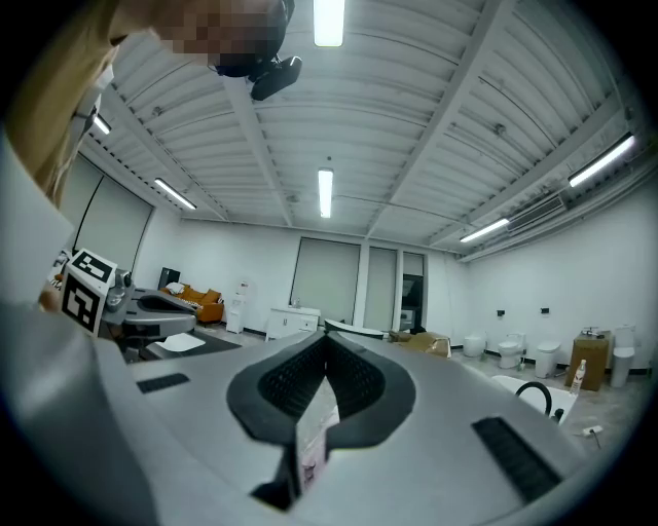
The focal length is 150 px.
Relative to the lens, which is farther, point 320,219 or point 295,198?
point 320,219

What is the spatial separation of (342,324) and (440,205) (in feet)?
10.073

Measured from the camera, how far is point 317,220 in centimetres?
356.3

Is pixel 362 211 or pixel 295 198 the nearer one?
pixel 295 198

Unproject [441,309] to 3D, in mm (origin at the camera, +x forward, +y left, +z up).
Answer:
(3414, -2952, -1393)

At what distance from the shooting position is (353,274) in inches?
148.36

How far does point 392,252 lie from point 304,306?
2.618 meters

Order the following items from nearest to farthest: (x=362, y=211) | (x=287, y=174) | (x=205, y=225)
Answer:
1. (x=287, y=174)
2. (x=362, y=211)
3. (x=205, y=225)

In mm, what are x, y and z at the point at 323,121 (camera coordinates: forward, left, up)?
(1340, 56, 1435)

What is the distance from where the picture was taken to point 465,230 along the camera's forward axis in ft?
7.884

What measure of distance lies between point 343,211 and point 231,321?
3.402m

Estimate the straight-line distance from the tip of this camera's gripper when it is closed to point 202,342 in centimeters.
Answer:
106.9

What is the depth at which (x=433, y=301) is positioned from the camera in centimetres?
347.1

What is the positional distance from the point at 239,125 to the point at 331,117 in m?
1.103

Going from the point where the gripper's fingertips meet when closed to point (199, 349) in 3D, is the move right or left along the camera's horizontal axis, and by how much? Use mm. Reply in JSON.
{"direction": "left", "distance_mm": 693}

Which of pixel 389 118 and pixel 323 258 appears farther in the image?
pixel 323 258

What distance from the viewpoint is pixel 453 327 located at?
3291mm

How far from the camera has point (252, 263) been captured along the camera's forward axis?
3623 millimetres

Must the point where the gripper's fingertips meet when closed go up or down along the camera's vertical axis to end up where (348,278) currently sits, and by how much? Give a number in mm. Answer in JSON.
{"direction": "down", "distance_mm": 492}

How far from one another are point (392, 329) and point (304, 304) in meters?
2.215

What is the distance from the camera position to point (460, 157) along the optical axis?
1355mm

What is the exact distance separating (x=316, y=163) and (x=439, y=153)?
1592mm

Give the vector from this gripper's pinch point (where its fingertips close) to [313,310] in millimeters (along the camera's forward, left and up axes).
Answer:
(3145, 331, -1126)

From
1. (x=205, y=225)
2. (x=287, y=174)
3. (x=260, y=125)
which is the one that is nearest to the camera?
(x=260, y=125)

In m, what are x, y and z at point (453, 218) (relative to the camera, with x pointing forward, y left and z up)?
(2.544, -2.489, 0.762)

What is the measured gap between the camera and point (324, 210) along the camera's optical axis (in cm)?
250.5

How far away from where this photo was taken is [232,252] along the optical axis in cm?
366.0
